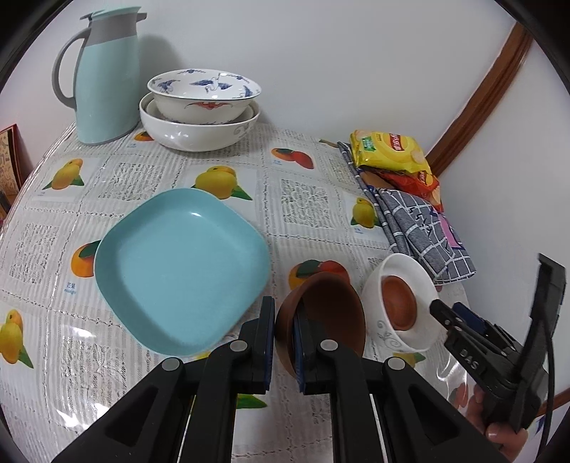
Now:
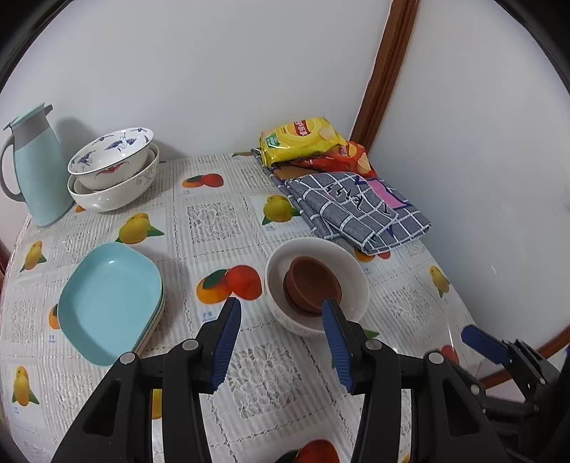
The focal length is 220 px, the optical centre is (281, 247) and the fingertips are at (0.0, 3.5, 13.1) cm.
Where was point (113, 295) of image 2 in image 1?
[183, 255]
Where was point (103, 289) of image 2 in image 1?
[169, 243]
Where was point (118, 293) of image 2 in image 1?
[191, 253]
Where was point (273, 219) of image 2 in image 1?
[360, 223]
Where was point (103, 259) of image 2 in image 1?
[180, 205]
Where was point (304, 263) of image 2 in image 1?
[393, 282]
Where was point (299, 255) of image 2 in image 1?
[393, 273]
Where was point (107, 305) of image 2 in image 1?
[171, 265]
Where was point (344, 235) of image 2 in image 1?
[423, 261]
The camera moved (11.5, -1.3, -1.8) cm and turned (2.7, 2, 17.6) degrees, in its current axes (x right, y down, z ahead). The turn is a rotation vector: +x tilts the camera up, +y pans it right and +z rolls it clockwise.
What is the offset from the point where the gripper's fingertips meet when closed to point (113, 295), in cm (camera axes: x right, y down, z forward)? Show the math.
Same point in image 1: (183, 255)
Lens distortion: too large to triangulate
Depth by eye ≈ 20.7 cm
Right of the camera ≈ -20.7 cm
Down from the camera ≈ 5.9 cm
From the fingertips = (right, down, depth) - fingertips = (-20.7, 5.9, 20.7) - (0.0, 3.5, 13.1) = (-20.7, 2.4, 7.6) cm
Between the fingers? no
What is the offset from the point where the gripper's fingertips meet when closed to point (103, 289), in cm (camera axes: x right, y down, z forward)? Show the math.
Same point in image 1: (169, 243)
Lens distortion: too large to triangulate
Depth by eye ≈ 20.6 cm
Right of the camera ≈ -22.5 cm
Down from the camera ≈ 5.3 cm
From the fingertips = (right, down, depth) - fingertips = (-22.5, 5.3, 20.6) - (0.0, 3.5, 13.1) = (-22.5, 1.8, 7.5) cm
Between the fingers? no
